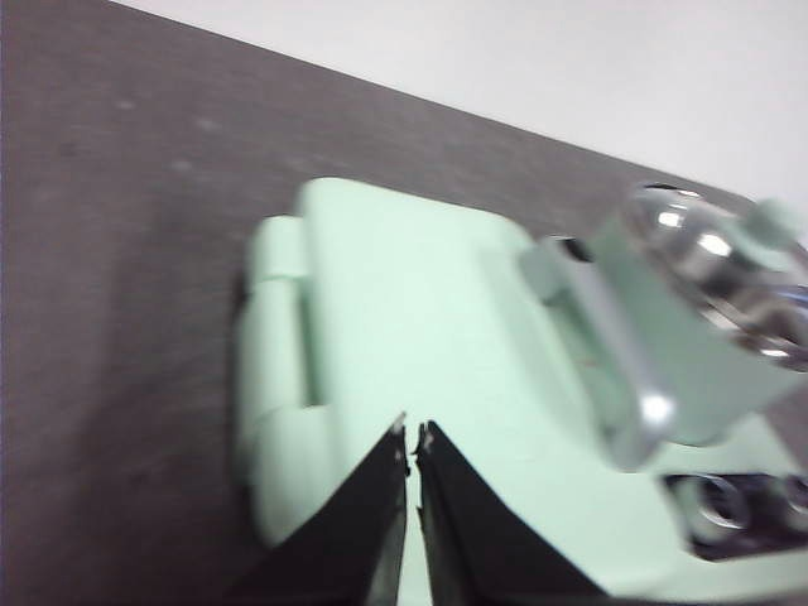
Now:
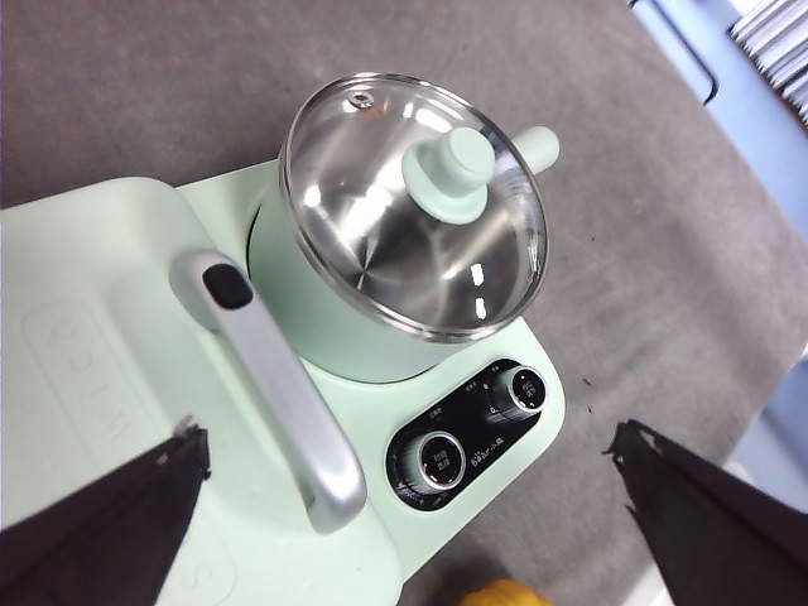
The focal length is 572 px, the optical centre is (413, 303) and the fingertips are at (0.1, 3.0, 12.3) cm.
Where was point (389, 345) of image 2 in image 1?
[703, 356]
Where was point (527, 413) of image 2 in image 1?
[799, 525]
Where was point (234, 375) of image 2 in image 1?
[555, 337]
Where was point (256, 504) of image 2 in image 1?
[562, 417]
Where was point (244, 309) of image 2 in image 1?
[591, 265]
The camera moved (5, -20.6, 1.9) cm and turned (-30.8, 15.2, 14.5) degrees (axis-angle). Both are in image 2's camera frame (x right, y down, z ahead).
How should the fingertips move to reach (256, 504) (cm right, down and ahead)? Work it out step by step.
Same point in image 1: (562, 417)
Lens distortion: small
Corrected for the turn = (562, 417) rotated by (30.8, -15.2, -14.5) degrees = (392, 80)
Parallax in y = 80 - 504 = -424 px
Pixels from centre = 80 - 303 = -223 px
Depth = (focal length * move down - pixels from centre * move ahead) / parallax = (572 * (-20.6) - (-223) * 1.9) / (-424) = (-11783.2 - (-423.7)) / (-424) = -11359.5 / (-424) = 26.8 cm
Right of the camera = (x - centre x) * depth / focal length = (256 - 413) * 26.8 / 572 = -7.4 cm
Down from the camera = (y - centre y) * depth / focal length = (504 - 303) * 26.8 / 572 = 9.4 cm
From the fingertips = (right, down, depth) - fingertips = (-7.4, 9.4, 26.8) - (0.1, 3.0, 12.3) = (-7.5, 6.4, 14.5) cm
Between the fingers? no
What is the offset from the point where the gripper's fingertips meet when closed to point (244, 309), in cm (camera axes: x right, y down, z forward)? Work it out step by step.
Same point in image 1: (591, 265)
Lens distortion: small
Corrected for the turn = (591, 265) rotated by (30.8, -15.2, -14.5) degrees = (391, -114)
Parallax in y = -114 - 309 = -423 px
Pixels from centre = -114 - 303 = -417 px
Depth = (focal length * move down - pixels from centre * move ahead) / parallax = (572 * (-20.6) - (-417) * 1.9) / (-423) = (-11783.2 - (-792.3)) / (-423) = -10990.9 / (-423) = 26.0 cm
Right of the camera = (x - centre x) * depth / focal length = (244 - 413) * 26.0 / 572 = -7.7 cm
Down from the camera = (y - centre y) * depth / focal length = (309 - 303) * 26.0 / 572 = 0.3 cm
From the fingertips = (right, down, depth) - fingertips = (-7.7, 0.3, 26.0) - (0.1, 3.0, 12.3) = (-7.8, -2.7, 13.7) cm
Between the fingers? no
